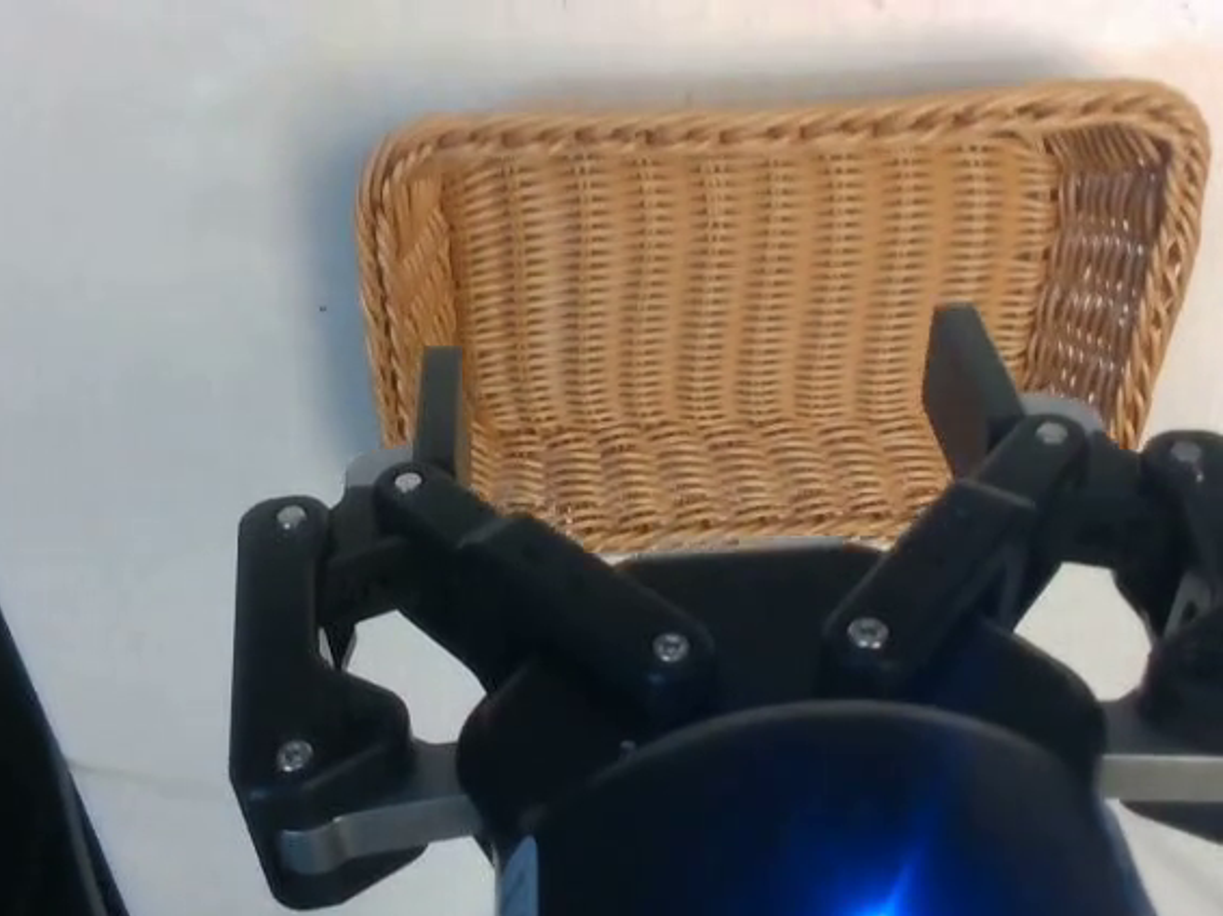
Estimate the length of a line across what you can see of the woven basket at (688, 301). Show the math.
Actual size ~ 29.8 cm
Edges: (370, 343), (1181, 298)
Apparent size = sqrt((1181 - 370)**2 + (343 - 298)**2) = 812 px
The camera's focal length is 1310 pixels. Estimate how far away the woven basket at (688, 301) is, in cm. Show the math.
Depth = focal length * actual size / apparent size = 1310 * 29.8 / 812 = 48.1 cm
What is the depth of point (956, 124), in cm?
43.9
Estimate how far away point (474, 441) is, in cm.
56.5
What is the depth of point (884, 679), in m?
0.130
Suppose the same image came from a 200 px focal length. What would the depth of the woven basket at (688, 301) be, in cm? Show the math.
Depth = focal length * actual size / apparent size = 200 * 29.8 / 812 = 7.3 cm
